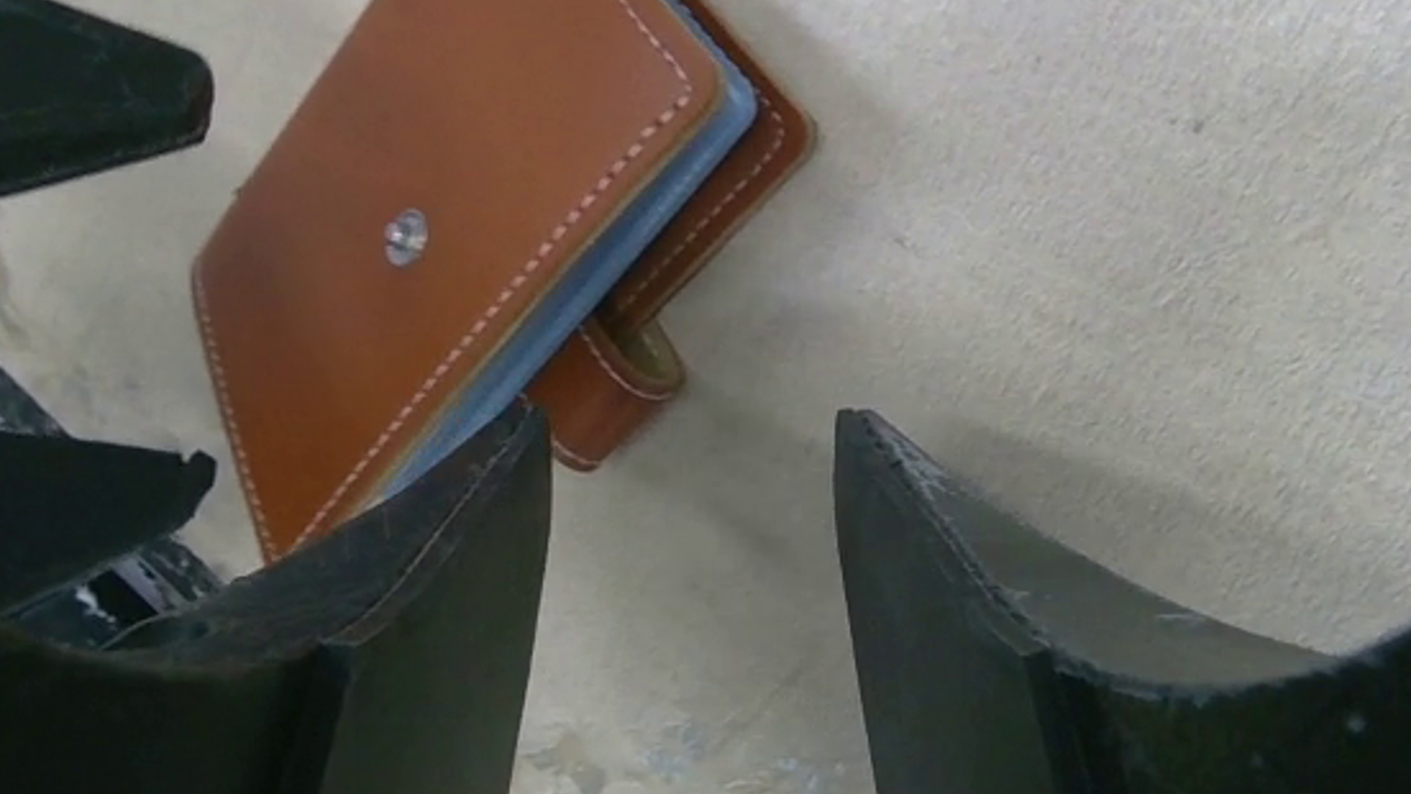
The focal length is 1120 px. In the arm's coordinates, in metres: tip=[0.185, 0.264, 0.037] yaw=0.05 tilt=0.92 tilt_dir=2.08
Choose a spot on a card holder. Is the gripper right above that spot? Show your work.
Card holder: pixel (541, 137)
Going straight down, the gripper lands at: (781, 413)
Offset right in the picture ≈ -0.017 m
Offset up in the picture ≈ 0.041 m
Picture right, in the arm's axes = (cos(yaw), sin(yaw)) = (cos(0.05), sin(0.05)) = (0.999, 0.050)
Picture up, in the arm's axes = (-sin(yaw), cos(yaw)) = (-0.050, 0.999)
Move = offset right × picture right + offset up × picture up = -0.017 × (0.999, 0.050) + 0.041 × (-0.050, 0.999) = (-0.019, 0.040) m
Goal = tip + move = (0.185, 0.264) + (-0.019, 0.040) = (0.166, 0.304) m
Length of the move = √((-0.019)² + 0.040²) = 0.044 m
Lined up (within 0.02 m)? 0.044 ≥ 0.02, so no
